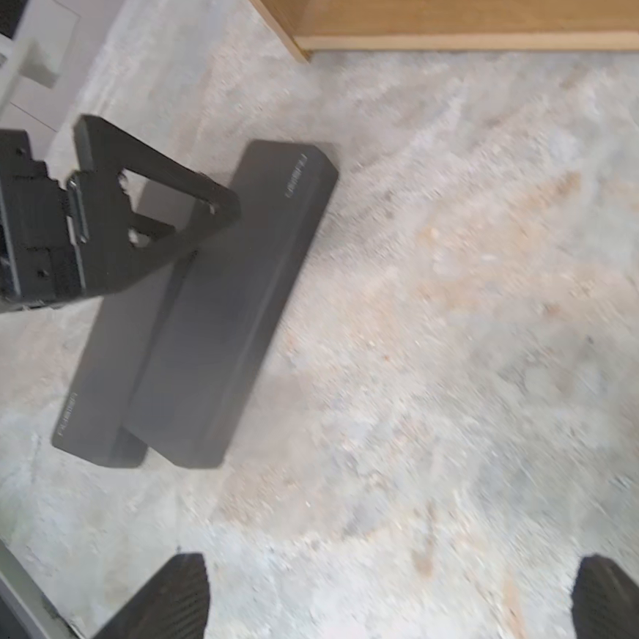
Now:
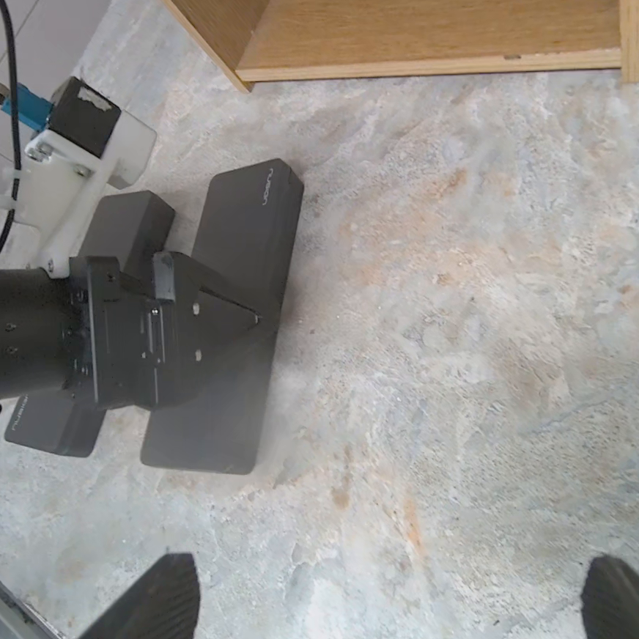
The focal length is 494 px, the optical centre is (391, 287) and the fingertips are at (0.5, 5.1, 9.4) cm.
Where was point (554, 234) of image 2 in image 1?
out of view
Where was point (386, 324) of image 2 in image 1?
[477, 358]
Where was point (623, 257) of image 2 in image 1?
out of view
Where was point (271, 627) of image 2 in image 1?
out of view
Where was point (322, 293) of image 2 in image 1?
[397, 311]
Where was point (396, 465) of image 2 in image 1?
[492, 535]
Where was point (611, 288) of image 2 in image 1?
out of view
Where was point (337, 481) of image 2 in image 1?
[418, 544]
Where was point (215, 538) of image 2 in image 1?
[274, 588]
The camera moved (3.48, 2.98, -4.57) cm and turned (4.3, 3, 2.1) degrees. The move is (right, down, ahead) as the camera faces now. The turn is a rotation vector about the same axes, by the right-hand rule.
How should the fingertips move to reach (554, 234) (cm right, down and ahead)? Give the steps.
Match in image 1: out of view, so can't triangulate
Depth: about 26.6 cm
Right of the camera: about 8.8 cm
Down from the camera: about -2.6 cm
Offset = (right, down, depth) - fingertips = (8.8, -2.6, 26.6) - (0.5, 5.1, 9.4) = (8.3, -7.7, 17.2) cm
If I closed now, would that point be between the fingertips? no
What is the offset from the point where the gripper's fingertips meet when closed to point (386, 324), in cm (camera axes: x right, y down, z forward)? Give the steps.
Match in image 1: (477, 358)
Lens distortion: small
Without the rotation = (477, 358) rotated by (-4.3, -3, -2.1) degrees = (455, 393)
Disparity in x = 455 - 386 = 69 px
Pixels from centre = 455 - 391 = 64 px
Depth = (focal length * move right - pixels from centre * move ahead) / disparity = (494 * 3.48 - 64 * (-4.57)) / 69 = (1719.12 - (-292.48)) / 69 = 2011.6 / 69 = 29.2 cm
Right of the camera: about -0.3 cm
Down from the camera: about 2.0 cm
Offset = (right, down, depth) - fingertips = (-0.3, 2.0, 29.2) - (0.5, 5.1, 9.4) = (-0.8, -3.1, 19.8) cm
If I closed now, would that point be between the fingertips? no
